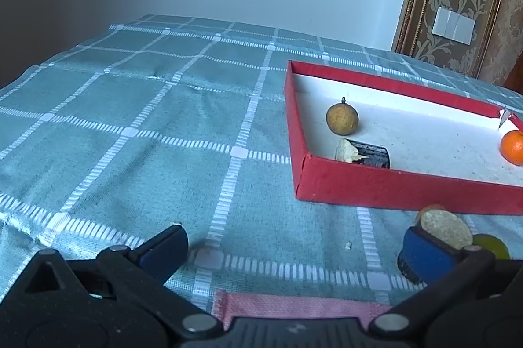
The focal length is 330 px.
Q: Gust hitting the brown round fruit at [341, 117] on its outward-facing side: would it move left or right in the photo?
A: left
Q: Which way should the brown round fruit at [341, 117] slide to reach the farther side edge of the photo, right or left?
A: left
